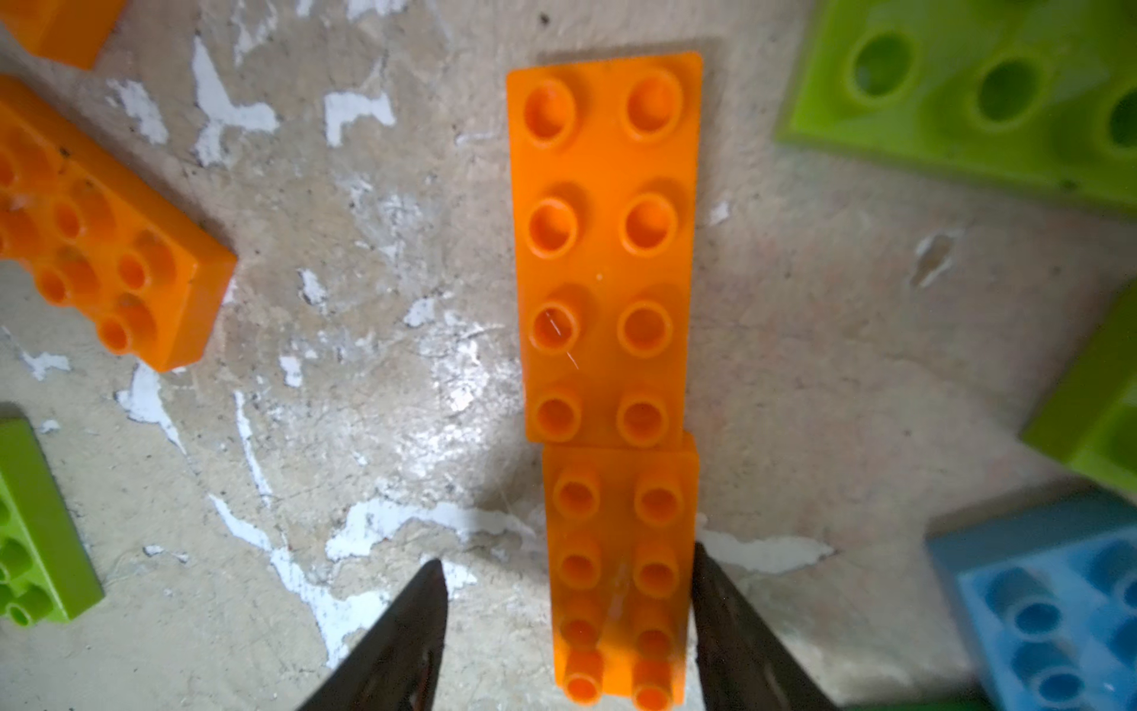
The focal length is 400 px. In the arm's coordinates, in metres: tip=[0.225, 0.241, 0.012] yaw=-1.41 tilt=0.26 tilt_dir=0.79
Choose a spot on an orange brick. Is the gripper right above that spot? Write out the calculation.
Orange brick: at (116, 258)
Spot straight below the gripper: (568, 582)
Offset right in the image ~ -0.099 m
Offset up in the image ~ 0.070 m
Image right, in the arm's axes = (cos(yaw), sin(yaw)) = (cos(-1.41), sin(-1.41)) = (0.160, -0.987)
Image up, in the arm's axes = (-sin(yaw), cos(yaw)) = (0.987, 0.160)
Move = offset right * image right + offset up * image up = -0.099 * (0.160, -0.987) + 0.070 * (0.987, 0.160) = (0.053, 0.109) m
New position = tip + move = (0.225, 0.241) + (0.053, 0.109) = (0.278, 0.350) m
Distance to move = sqrt(0.053**2 + 0.109**2) = 0.121 m
Lined up (within 0.02 m)? 0.121 >= 0.02, so no
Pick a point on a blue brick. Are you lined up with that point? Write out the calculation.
Blue brick: at (1040, 571)
Spot straight below the gripper: (568, 582)
Offset right in the image ~ 0.089 m
Offset up in the image ~ 0.019 m
Image right, in the arm's axes = (cos(yaw), sin(yaw)) = (cos(-1.41), sin(-1.41)) = (0.160, -0.987)
Image up, in the arm's axes = (-sin(yaw), cos(yaw)) = (0.987, 0.160)
Move = offset right * image right + offset up * image up = 0.089 * (0.160, -0.987) + 0.019 * (0.987, 0.160) = (0.033, -0.085) m
New position = tip + move = (0.225, 0.241) + (0.033, -0.085) = (0.258, 0.156) m
Distance to move = sqrt(0.033**2 + (-0.085)**2) = 0.091 m
Lined up (within 0.02 m)? 0.091 >= 0.02, so no
